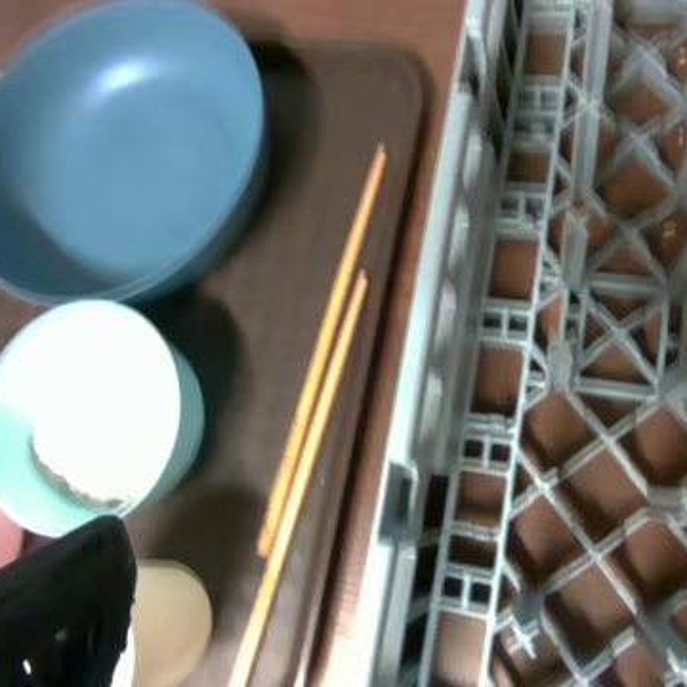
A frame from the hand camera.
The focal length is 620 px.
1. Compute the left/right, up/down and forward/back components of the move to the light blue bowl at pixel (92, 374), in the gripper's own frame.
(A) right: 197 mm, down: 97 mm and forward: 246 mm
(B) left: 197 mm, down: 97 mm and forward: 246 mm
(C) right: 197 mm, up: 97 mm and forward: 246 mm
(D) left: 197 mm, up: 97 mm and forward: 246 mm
B
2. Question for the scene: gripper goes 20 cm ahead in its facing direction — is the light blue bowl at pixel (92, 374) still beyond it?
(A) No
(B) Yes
B
